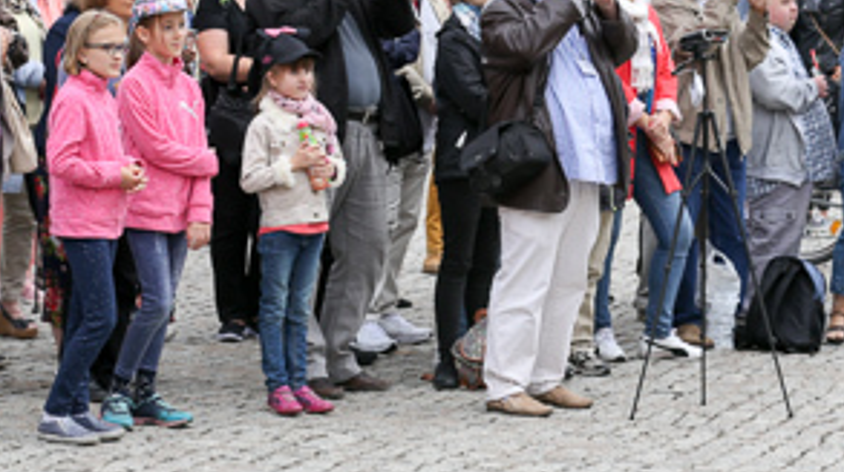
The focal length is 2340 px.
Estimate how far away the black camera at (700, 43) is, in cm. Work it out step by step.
Edge pixels: (678, 42), (726, 42)
Physical span: about 21.0 cm
Span in pixels = 726 - 678 = 48 px
Depth = focal length * physical span / span in pixels = 2340 * 21.0 / 48 = 1023.8 cm
